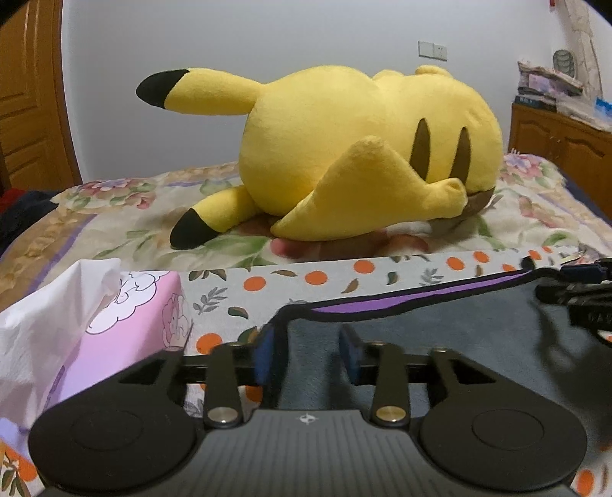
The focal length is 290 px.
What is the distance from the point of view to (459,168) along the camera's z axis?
1.025 ft

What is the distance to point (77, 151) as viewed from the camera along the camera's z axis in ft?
3.608

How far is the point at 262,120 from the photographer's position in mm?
291

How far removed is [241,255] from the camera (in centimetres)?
32.4

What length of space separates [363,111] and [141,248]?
0.347 meters

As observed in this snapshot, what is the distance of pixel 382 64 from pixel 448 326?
1.384 metres

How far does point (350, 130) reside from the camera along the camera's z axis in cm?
28.2

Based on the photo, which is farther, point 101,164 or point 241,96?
point 101,164

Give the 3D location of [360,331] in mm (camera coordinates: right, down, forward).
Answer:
(35, 46, 191)

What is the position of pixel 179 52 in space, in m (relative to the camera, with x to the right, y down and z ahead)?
(-0.611, -1.000, 0.957)

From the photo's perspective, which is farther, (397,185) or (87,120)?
(87,120)

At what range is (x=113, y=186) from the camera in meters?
0.532

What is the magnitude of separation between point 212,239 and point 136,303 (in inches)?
8.94

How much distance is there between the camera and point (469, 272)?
0.839 ft

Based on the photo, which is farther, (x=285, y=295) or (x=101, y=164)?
(x=101, y=164)

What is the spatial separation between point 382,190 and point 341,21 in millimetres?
1284

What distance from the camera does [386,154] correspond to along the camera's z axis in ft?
0.744

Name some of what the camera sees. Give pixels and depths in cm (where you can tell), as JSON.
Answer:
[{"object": "grey towel", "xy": [440, 337], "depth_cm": 18.2}, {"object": "wooden cabinet", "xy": [566, 142]}, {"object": "white tissue", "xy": [50, 317]}, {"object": "orange-dotted cloth", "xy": [306, 277], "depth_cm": 26.2}, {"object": "pink tissue box", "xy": [126, 325], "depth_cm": 13.5}]
